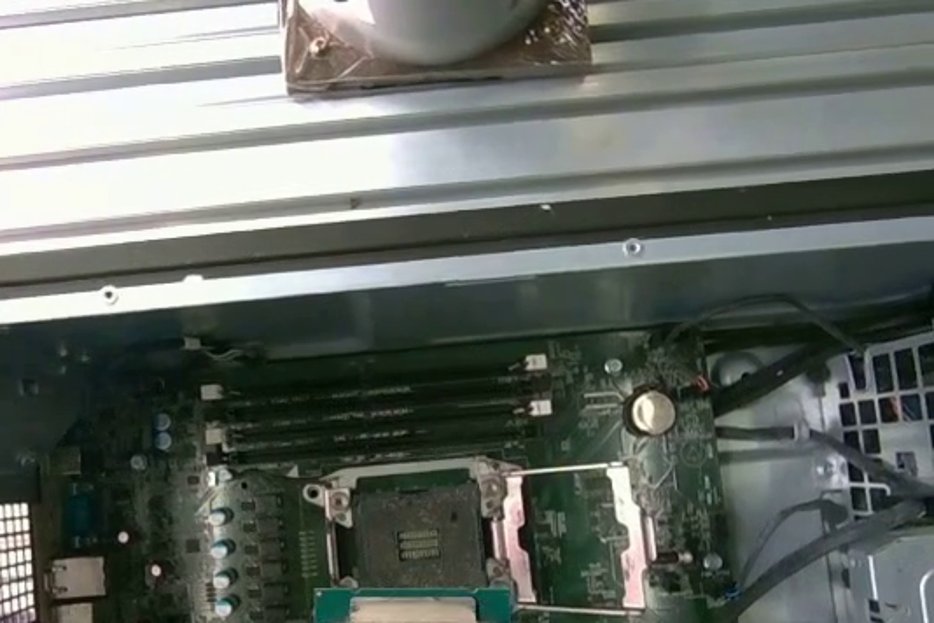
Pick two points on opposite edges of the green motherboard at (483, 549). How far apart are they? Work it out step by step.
Actual span ≈ 28.2 cm
Endpoints: (106, 568), (724, 538)
Span in pixels = √((724 − 106)² + (568 − 538)²) = 619 px
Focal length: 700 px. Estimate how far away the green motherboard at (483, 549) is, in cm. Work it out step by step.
Depth = focal length × actual span ÷ span in pixels = 700 × 28.2 ÷ 619 = 31.9 cm
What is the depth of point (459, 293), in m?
0.235
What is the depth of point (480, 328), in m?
0.299
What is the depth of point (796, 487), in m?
0.335
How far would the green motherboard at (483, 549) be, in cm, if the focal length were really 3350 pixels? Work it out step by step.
Depth = focal length × actual span ÷ span in pixels = 3350 × 28.2 ÷ 619 = 152.6 cm
